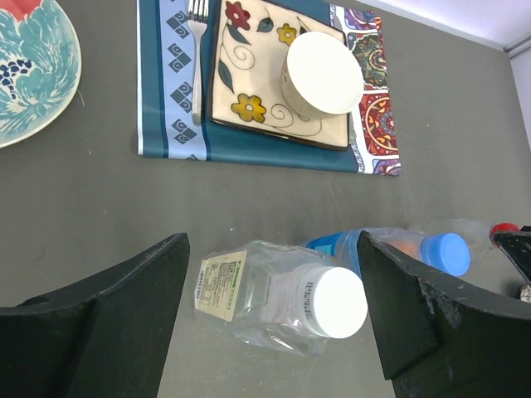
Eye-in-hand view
Operator: From the camera's viewpoint, would 'go right of the blue cap at x=445, y=252' be a good hint for finding the bottle at x=280, y=298?
Robot: No
Operator: Looking through the back of a transparency of this image, is the bottle at x=280, y=298 on the right or left of the blue cap at x=445, y=252?
Robot: Right
